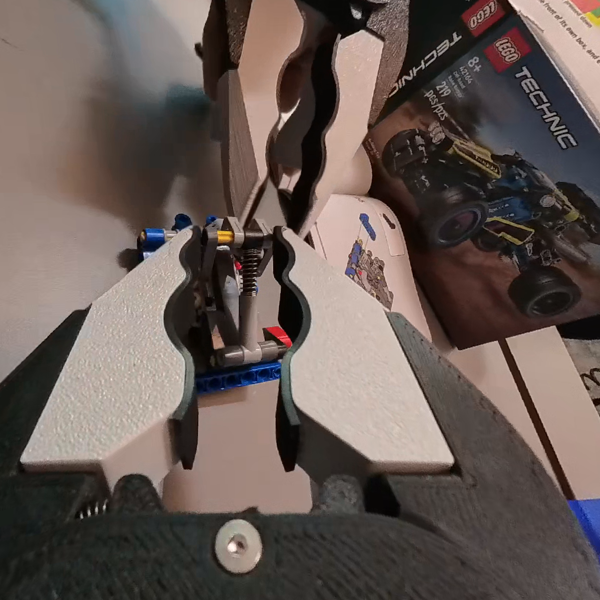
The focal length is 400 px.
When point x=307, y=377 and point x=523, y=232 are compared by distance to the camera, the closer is point x=307, y=377.
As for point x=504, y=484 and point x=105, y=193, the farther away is point x=105, y=193.
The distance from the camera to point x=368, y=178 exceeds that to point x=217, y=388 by 16.4 cm.
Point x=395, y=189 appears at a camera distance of 33.7 cm.
